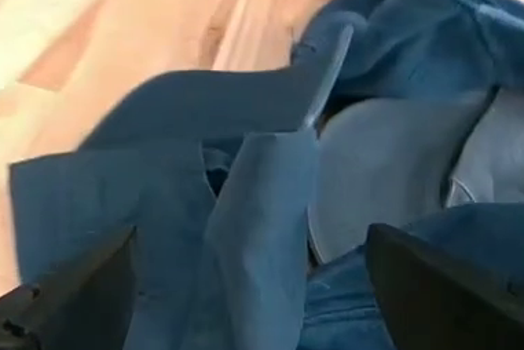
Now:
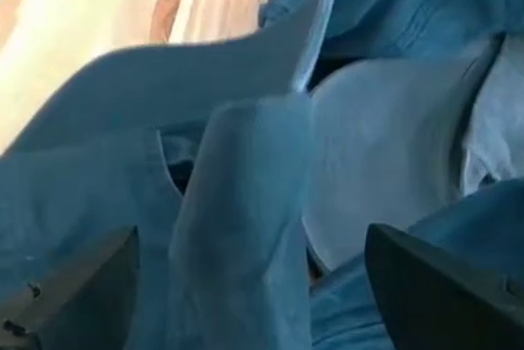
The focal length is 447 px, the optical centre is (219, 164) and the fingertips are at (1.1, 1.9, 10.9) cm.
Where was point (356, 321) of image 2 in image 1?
[344, 305]
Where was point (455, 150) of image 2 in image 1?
[444, 181]
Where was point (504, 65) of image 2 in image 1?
[493, 113]
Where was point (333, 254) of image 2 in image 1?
[330, 249]
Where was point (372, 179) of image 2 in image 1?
[372, 198]
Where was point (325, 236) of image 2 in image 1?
[327, 239]
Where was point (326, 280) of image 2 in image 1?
[320, 270]
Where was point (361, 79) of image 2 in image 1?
[369, 114]
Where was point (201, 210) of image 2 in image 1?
[231, 206]
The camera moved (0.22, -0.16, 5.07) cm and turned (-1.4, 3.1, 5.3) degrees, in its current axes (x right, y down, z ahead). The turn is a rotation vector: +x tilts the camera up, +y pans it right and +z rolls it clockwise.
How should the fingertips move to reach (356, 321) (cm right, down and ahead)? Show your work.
Same point in image 1: (344, 305)
Lens distortion: small
With the camera's turn undone = (344, 305) rotated by (1.4, -3.1, -5.3) degrees = (329, 280)
Shift in y = 280 - 321 = -41 px
Pixels from centre = 280 - 164 = 116 px
Depth = (focal length * move down - pixels from centre * move ahead) / shift = (447 * (-0.16) - 116 * 5.07) / (-41) = (-71.52 - 588.12) / (-41) = -659.64 / (-41) = 16.1 cm
Right of the camera = (x - centre x) * depth / focal length = (356 - 219) * 16.1 / 447 = 4.9 cm
Down from the camera = (y - centre y) * depth / focal length = (321 - 164) * 16.1 / 447 = 5.7 cm
Offset = (right, down, depth) - fingertips = (4.9, 5.7, 16.1) - (1.1, 1.9, 10.9) = (3.8, 3.8, 5.2) cm
Between the fingers? no
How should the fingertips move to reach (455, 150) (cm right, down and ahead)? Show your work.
Same point in image 1: (444, 181)
Lens distortion: small
With the camera's turn undone = (444, 181) rotated by (1.4, -3.1, -5.3) degrees = (415, 151)
Shift in x = 415 - 455 = -40 px
Pixels from centre = 415 - 219 = 196 px
Depth = (focal length * move right - pixels from centre * move ahead) / shift = (447 * 0.22 - 196 * 5.07) / (-40) = (98.34 - 993.72) / (-40) = -895.38 / (-40) = 22.4 cm
Right of the camera: about 12.0 cm
Down from the camera: about -0.7 cm
Offset = (right, down, depth) - fingertips = (12.0, -0.7, 22.4) - (1.1, 1.9, 10.9) = (10.9, -2.6, 11.5) cm
Between the fingers? no
